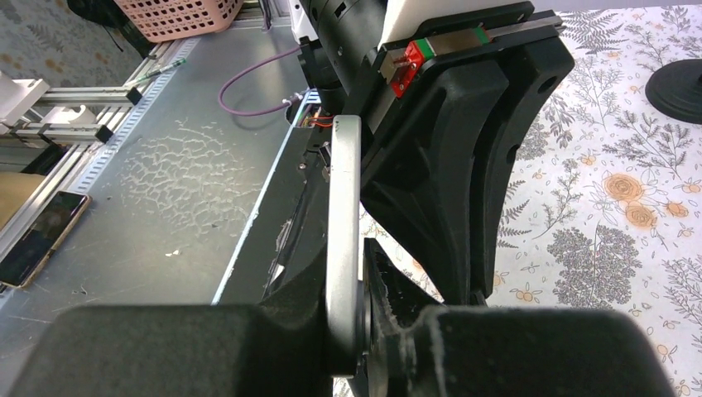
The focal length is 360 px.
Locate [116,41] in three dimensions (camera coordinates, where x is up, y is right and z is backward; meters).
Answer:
(0.915, -1.353, -2.010)

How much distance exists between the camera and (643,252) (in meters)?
0.38

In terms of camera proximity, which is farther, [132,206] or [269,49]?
[269,49]

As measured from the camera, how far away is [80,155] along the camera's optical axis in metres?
0.69

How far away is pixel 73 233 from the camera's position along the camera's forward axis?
57.2cm

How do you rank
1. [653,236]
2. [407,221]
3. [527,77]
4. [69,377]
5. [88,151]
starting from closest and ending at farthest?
1. [69,377]
2. [527,77]
3. [407,221]
4. [653,236]
5. [88,151]

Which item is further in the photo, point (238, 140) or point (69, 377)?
point (238, 140)

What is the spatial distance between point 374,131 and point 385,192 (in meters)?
0.04

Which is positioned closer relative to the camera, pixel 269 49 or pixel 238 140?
pixel 238 140

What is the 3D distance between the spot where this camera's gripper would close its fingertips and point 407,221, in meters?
0.04

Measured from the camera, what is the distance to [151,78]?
2.564 ft

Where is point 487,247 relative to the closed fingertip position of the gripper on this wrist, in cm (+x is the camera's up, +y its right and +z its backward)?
(-0.3, 6.2, -1.7)

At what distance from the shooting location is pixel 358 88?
0.13 metres

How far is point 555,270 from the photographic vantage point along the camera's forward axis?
392 mm

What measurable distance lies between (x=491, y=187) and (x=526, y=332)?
12.8 centimetres

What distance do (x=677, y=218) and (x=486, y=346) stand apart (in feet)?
1.66

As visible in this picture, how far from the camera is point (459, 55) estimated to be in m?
0.11

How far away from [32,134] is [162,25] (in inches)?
14.03

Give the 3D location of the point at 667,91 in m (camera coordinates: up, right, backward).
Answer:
(0.149, 0.419, -0.474)

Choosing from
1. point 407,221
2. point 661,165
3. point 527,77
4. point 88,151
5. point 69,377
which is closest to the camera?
point 69,377

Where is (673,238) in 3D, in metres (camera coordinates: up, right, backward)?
(-0.039, 0.347, -0.385)

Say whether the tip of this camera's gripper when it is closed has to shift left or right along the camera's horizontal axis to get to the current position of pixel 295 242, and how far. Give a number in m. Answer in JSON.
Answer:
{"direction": "left", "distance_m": 0.078}

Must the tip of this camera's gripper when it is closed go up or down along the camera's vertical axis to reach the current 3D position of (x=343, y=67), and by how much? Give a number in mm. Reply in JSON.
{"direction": "up", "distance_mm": 77}

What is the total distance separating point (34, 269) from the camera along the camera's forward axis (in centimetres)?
53.5

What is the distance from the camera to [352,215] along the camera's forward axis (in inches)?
3.43

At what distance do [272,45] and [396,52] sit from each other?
72.9 centimetres

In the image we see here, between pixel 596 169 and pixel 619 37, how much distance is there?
277 millimetres
